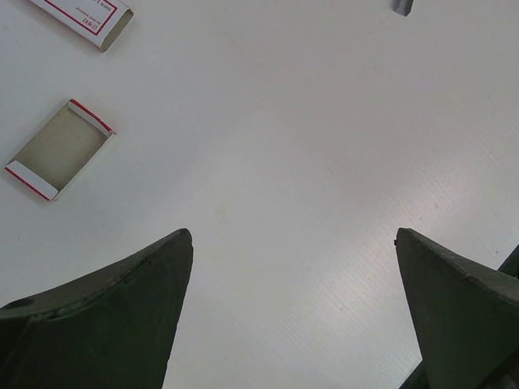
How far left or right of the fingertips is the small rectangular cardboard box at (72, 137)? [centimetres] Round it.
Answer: 17 cm to the left, roughly.
